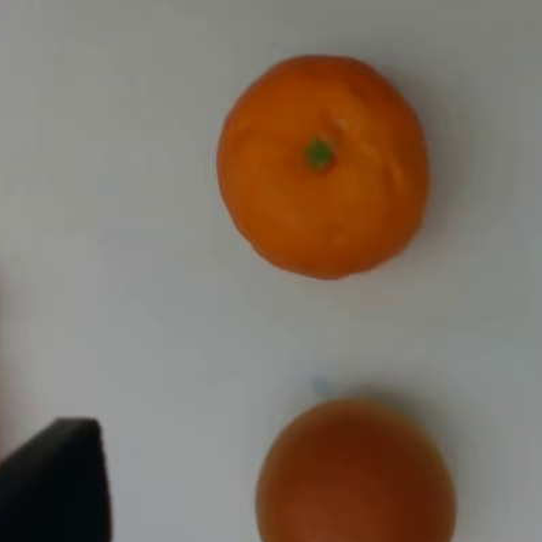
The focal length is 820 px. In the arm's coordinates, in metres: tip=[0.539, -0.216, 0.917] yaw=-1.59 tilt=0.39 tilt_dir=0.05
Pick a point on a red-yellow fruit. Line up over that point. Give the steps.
Red-yellow fruit: at (355, 486)
Where the gripper would land: (385, 325)
Offset right in the picture ≈ -0.010 m
Offset up in the picture ≈ -0.044 m
Picture right, in the arm's axes = (cos(yaw), sin(yaw)) = (cos(-1.59), sin(-1.59)) = (-0.019, -1.000)
Picture up, in the arm's axes = (-sin(yaw), cos(yaw)) = (1.000, -0.019)
Move = offset right × picture right + offset up × picture up = -0.010 × (-0.019, -1.000) + (-0.044) × (1.000, -0.019) = (-0.044, 0.011) m
Target = tip + move = (0.539, -0.216) + (-0.044, 0.011) = (0.495, -0.205) m
Length of the move = √((-0.044)² + 0.011²) = 0.045 m
Lined up before the move (within 0.02 m)? 0.045 ≥ 0.02, so no
